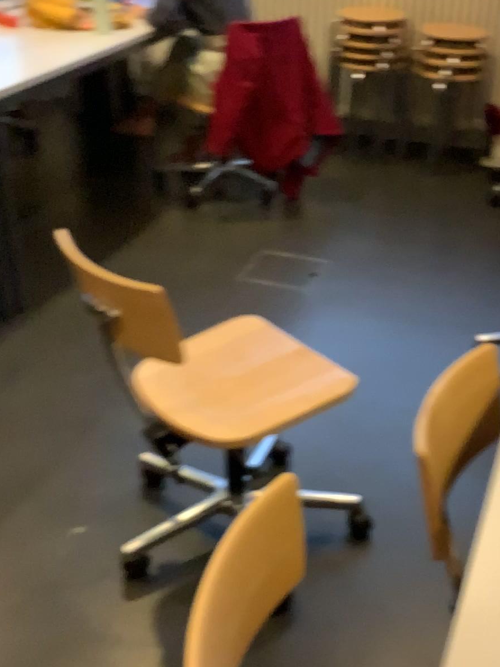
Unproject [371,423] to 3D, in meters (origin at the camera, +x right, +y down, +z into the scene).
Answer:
(0.34, 0.26, 2.56)

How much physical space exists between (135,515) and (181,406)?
451 millimetres

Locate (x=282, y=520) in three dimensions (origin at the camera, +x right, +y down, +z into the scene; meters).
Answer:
(0.04, 0.22, 1.08)

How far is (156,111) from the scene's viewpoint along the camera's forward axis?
411 centimetres

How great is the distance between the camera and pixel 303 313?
3.16 meters

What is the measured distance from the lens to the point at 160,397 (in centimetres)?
190

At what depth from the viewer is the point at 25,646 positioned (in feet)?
6.02

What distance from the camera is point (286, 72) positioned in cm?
390

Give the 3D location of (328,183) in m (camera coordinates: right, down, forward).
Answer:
(0.38, -0.72, 4.36)

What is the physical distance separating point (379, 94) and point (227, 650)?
423cm

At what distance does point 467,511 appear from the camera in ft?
7.33

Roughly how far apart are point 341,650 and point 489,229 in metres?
2.43

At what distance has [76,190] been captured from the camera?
163 inches

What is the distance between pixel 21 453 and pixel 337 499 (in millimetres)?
1023

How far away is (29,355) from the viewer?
2910 mm

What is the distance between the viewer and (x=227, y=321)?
219 centimetres

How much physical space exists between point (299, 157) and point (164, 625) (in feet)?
8.42
